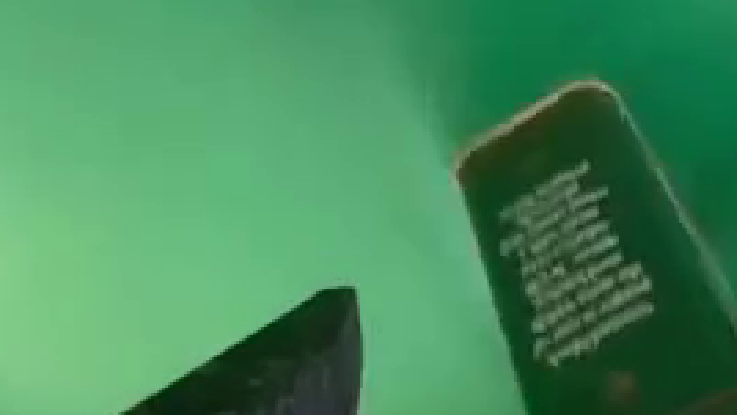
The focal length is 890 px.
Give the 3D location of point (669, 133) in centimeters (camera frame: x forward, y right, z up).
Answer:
(17.6, 6.2, 1.5)

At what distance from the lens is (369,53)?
0.534 ft

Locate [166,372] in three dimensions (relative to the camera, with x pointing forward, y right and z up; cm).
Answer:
(20.8, -4.3, -3.6)

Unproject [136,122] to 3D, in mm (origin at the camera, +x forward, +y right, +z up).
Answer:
(169, -41, 15)

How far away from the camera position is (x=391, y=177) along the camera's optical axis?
18.0 centimetres

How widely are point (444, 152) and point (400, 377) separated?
0.06 m

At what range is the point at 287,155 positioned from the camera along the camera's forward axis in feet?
0.57

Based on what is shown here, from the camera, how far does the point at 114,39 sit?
159mm

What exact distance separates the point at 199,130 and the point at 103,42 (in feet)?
0.07

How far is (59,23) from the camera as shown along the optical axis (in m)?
0.16

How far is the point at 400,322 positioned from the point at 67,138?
0.08m

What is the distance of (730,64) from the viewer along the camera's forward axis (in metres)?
0.17

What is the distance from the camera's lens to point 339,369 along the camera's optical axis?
0.09m

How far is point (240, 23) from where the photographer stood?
0.16 m

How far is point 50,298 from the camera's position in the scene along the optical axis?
19.3 cm
